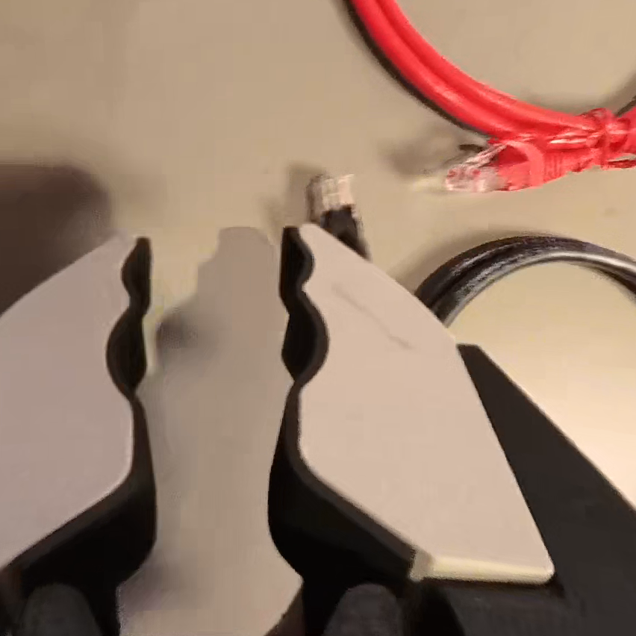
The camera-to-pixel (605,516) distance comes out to 7.6 centimetres.
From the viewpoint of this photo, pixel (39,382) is 8.2 centimetres away.
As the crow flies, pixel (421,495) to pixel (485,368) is 2.7 centimetres.
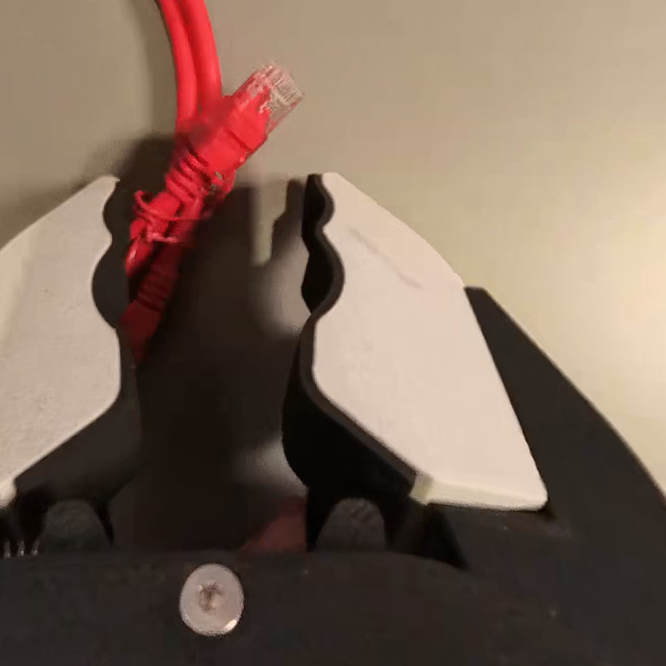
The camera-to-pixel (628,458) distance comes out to 7.9 centimetres.
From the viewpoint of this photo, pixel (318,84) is 14.4 centimetres away.
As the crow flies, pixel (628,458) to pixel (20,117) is 15.3 centimetres.
